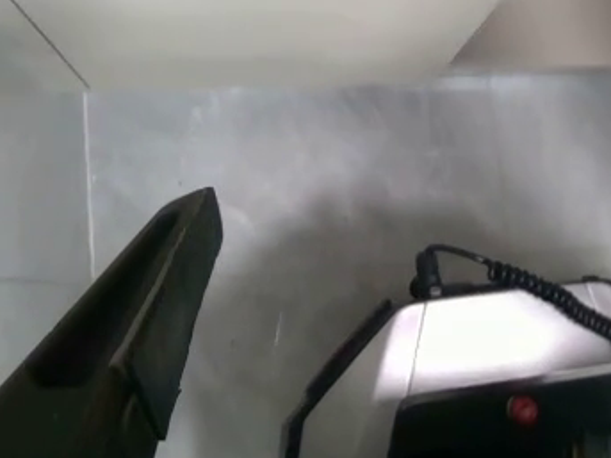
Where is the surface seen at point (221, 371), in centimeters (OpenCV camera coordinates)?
(-10.2, 18.0, 75.5)

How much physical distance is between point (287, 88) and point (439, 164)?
23.4 centimetres

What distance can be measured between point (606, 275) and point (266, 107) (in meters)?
0.55

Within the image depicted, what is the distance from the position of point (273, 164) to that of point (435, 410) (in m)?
0.40

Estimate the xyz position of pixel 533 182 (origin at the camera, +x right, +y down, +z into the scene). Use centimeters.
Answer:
(33.7, -6.8, 82.5)

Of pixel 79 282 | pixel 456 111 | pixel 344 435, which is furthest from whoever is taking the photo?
pixel 456 111

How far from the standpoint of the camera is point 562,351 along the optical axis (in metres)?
0.55

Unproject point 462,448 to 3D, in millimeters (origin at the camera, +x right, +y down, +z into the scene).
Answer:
(148, 208, 533)

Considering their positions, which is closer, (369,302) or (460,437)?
(460,437)

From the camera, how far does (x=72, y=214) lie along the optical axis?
2.482ft

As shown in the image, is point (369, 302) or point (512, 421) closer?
point (512, 421)

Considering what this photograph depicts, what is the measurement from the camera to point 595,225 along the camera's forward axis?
0.83m

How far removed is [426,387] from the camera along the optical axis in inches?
21.08

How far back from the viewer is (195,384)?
75.0 centimetres

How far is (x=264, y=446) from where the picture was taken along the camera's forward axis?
2.464ft

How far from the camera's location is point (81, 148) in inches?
30.50

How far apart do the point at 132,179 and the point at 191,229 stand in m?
0.64

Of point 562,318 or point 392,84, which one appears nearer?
point 562,318

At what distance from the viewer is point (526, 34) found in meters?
0.78

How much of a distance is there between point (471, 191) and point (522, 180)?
84 millimetres

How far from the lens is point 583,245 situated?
2.700 feet

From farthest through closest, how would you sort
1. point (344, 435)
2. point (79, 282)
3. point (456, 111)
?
point (456, 111), point (79, 282), point (344, 435)

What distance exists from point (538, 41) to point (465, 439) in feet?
1.86
